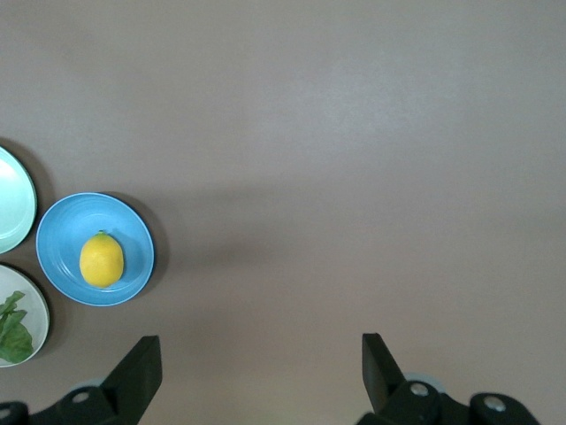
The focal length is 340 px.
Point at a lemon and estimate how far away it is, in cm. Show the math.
Position in the image: (101, 252)
Edge pixels: (87, 241), (115, 281)
Span in pixels = √((115 - 87)² + (281 - 241)²) = 49 px
Actual span ≈ 7.7 cm
Distance from the camera = focal length × actual span / span in pixels = 340 × 7.7 / 49 = 53.4 cm
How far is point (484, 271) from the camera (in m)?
0.586
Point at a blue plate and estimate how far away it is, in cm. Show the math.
Position in the image: (75, 217)
Edge pixels: (37, 249), (153, 249)
Span in pixels = 153 - 37 = 116 px
Actual span ≈ 19.7 cm
Distance from the camera = focal length × actual span / span in pixels = 340 × 19.7 / 116 = 57.7 cm
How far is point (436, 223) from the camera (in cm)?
57.2
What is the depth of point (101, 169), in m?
0.566
